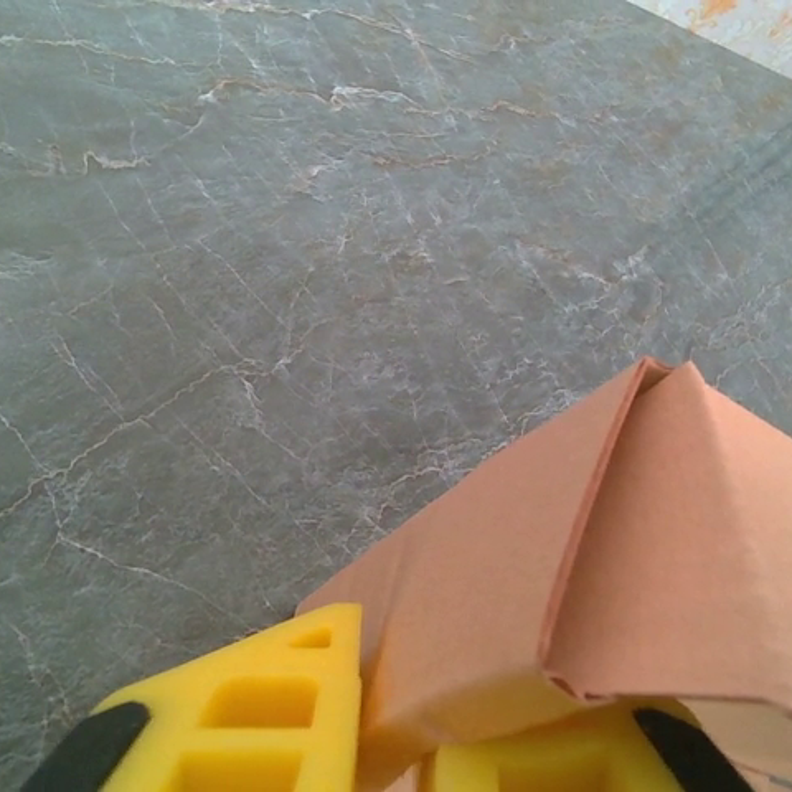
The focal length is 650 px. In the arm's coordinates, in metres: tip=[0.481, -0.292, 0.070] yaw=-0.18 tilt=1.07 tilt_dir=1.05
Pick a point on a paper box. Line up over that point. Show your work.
Paper box: at (654, 545)
Spot straight below the gripper: (387, 637)
Offset right in the picture ≈ 0.000 m
Offset up in the picture ≈ 0.001 m
Picture right, in the arm's axes = (cos(yaw), sin(yaw)) = (cos(-0.18), sin(-0.18)) = (0.984, -0.179)
Picture up, in the arm's axes = (-sin(yaw), cos(yaw)) = (0.179, 0.984)
Move = offset right × picture right + offset up × picture up = 0.000 × (0.984, -0.179) + 0.001 × (0.179, 0.984) = (0.000, 0.001) m
New position = tip + move = (0.481, -0.292) + (0.000, 0.001) = (0.481, -0.291) m
Length of the move = √(0.000² + 0.001²) = 0.001 m
Lined up to begin with (within 0.02 m)? 0.001 < 0.02, so yes
